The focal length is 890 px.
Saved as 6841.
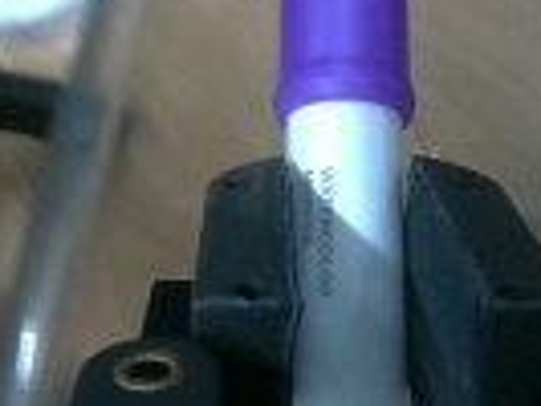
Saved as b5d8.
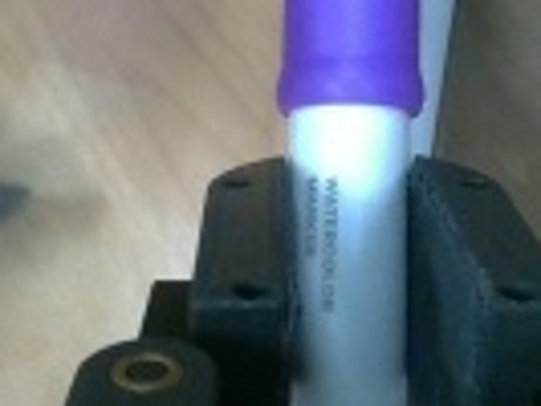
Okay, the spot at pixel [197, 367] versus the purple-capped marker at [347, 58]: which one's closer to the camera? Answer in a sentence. Between the spot at pixel [197, 367] and the purple-capped marker at [347, 58], the one that comes first in depth is the spot at pixel [197, 367].
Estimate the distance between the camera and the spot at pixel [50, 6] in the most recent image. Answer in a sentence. The photo places the spot at pixel [50, 6] in the most recent image at a depth of 17.5 centimetres.
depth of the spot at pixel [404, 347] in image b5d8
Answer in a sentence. The z-distance from the camera to the spot at pixel [404, 347] in image b5d8 is 9.7 centimetres.
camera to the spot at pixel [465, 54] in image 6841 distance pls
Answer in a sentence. The distance between the lens and the spot at pixel [465, 54] in image 6841 is 27.0 centimetres.
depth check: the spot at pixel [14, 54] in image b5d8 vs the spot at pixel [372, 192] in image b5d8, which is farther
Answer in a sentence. Comparing how far the spot at pixel [14, 54] in image b5d8 and the spot at pixel [372, 192] in image b5d8 are from the camera, the farther is the spot at pixel [14, 54] in image b5d8.
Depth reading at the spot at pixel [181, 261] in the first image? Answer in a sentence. The range from the camera to the spot at pixel [181, 261] in the first image is 26.8 centimetres.
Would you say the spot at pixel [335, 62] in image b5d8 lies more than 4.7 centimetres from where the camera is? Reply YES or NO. YES
